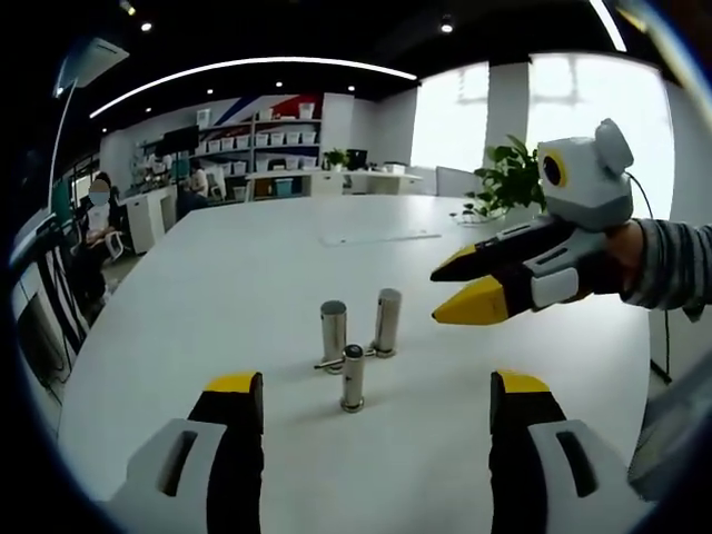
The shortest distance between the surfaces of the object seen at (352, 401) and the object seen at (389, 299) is 5.5 cm.
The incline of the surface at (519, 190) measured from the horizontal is 76 degrees.
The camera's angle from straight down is 64 degrees.
